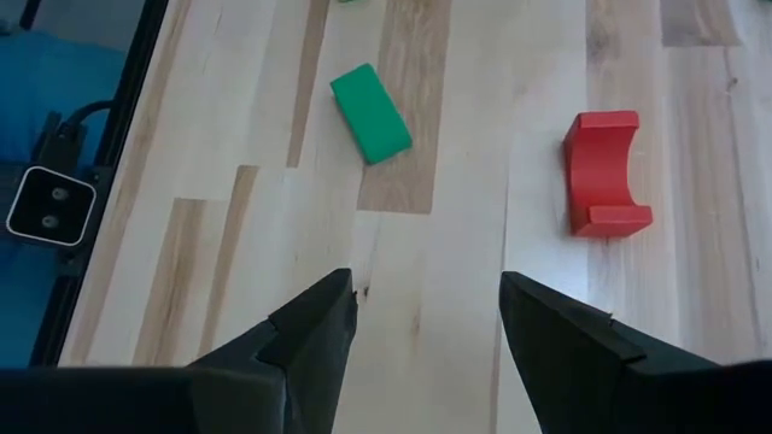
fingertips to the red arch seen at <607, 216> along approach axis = 7.9 cm
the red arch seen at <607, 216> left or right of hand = right
